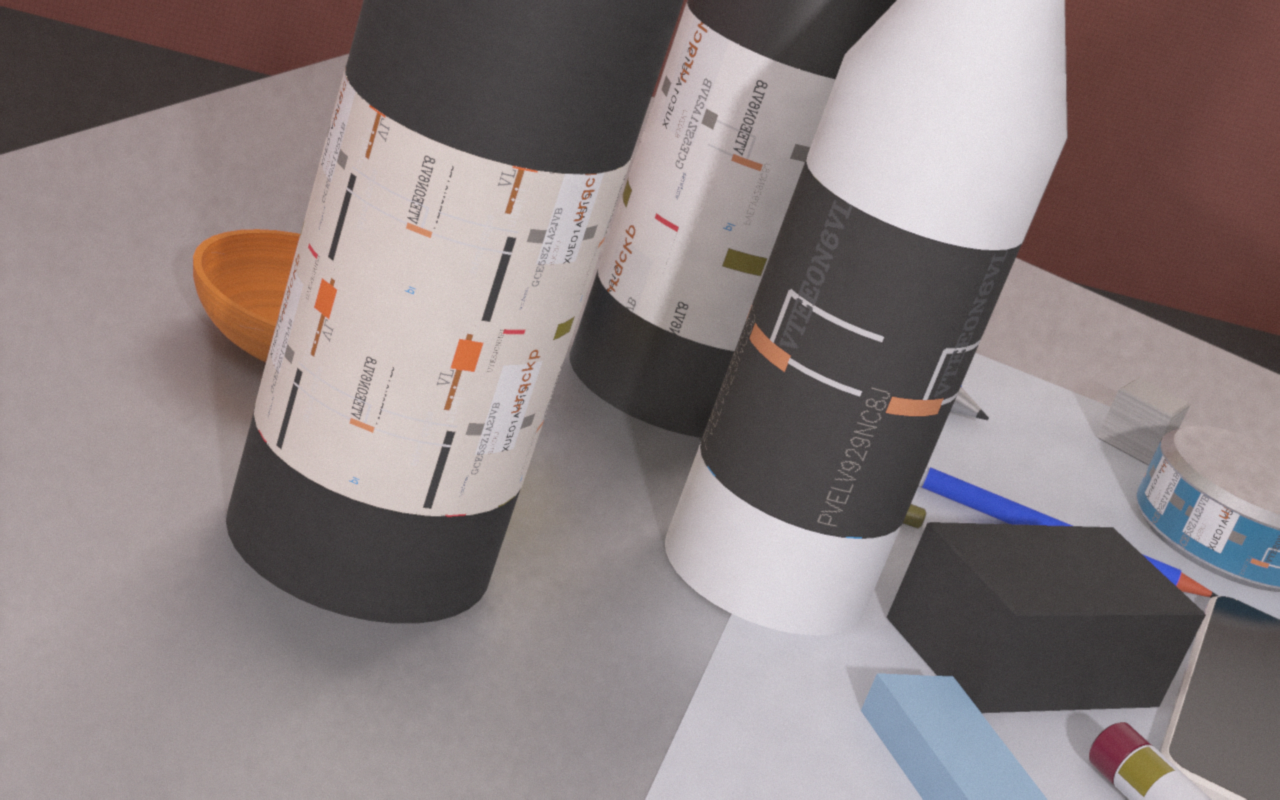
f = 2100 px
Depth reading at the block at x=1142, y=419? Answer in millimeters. 954 mm.
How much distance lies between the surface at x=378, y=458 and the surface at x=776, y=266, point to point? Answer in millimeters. 154 mm.
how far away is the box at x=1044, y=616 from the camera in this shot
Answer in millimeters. 699 mm.
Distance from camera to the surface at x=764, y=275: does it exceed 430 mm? Yes.
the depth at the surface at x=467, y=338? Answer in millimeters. 607 mm.
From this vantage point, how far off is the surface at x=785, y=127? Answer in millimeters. 779 mm.
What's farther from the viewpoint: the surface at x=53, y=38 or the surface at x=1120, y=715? The surface at x=53, y=38.
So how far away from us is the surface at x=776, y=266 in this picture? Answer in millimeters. 693 mm.
